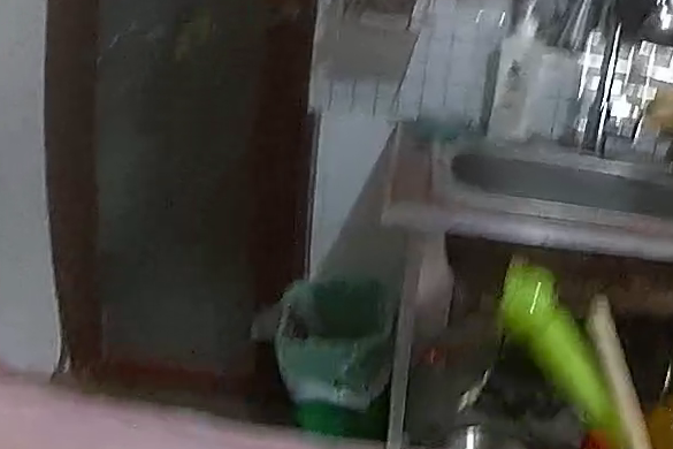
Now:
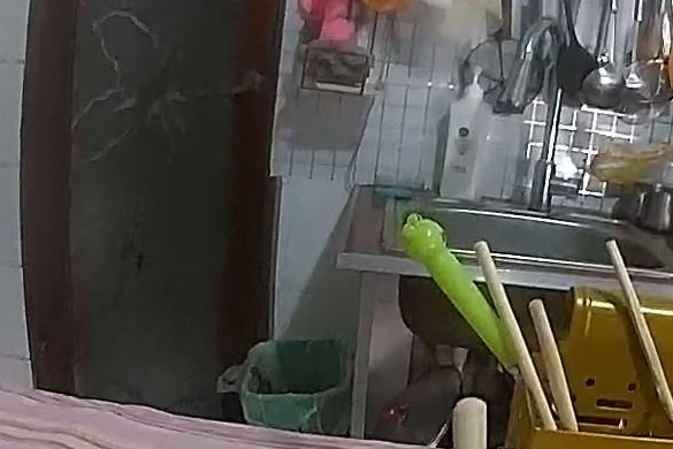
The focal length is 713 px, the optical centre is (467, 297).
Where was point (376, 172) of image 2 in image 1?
[421, 106]
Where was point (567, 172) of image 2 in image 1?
[622, 115]
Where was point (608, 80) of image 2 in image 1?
[668, 22]
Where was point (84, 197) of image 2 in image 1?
[112, 132]
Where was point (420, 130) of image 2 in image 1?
[468, 64]
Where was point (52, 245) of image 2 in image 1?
[79, 182]
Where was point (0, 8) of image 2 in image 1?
out of view
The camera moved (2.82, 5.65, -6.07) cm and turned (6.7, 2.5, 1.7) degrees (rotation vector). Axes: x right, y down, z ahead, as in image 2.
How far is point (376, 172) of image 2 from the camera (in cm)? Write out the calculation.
Match in image 1: (421, 106)
Lens distortion: small
Corrected for the turn = (421, 106) rotated by (-6.7, -2.5, -1.7) degrees = (387, 194)
Shift in y = 194 - 172 = 22 px
Pixels from centre = 194 - 297 = -103 px
Depth = (focal length × move down - pixels from centre × move ahead) / shift = (713 × 5.65 - (-103) × (-6.07)) / 22 = (4028.45 - 625.21) / 22 = 3403.24 / 22 = 154.7 cm
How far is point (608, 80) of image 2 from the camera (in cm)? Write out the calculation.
Match in image 1: (668, 22)
Lens distortion: too large to triangulate
Estimated depth ≈ 138.5 cm
